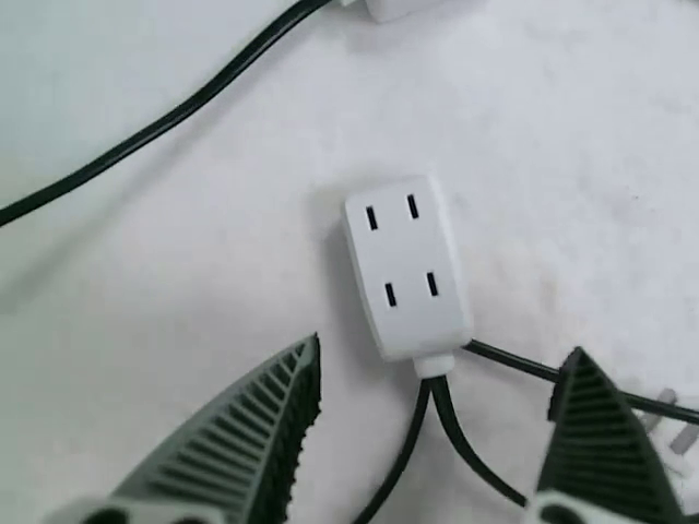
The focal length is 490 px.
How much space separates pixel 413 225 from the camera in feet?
0.46

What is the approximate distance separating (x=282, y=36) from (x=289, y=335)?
0.10 meters

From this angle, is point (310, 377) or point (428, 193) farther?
point (428, 193)

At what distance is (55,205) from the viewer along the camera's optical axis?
0.537 feet

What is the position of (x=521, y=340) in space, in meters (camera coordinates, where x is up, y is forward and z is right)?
(-0.025, 0.162, 0.056)

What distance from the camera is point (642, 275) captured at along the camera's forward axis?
0.527ft

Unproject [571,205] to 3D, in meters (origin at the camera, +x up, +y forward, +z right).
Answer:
(0.019, 0.161, 0.072)

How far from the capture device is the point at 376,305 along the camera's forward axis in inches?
5.55

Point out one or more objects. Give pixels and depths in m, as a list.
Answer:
- two-socket outlet (406,268): 0.140 m

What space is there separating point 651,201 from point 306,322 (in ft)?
0.39

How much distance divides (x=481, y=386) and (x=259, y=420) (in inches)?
3.57

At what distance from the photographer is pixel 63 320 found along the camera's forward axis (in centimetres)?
16.4

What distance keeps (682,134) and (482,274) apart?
3.10 inches

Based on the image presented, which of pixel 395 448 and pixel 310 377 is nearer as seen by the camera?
pixel 310 377

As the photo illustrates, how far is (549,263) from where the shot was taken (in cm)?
16.1

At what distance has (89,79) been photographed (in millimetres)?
163

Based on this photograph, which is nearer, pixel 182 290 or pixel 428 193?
pixel 428 193

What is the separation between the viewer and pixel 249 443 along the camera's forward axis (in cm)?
9.1
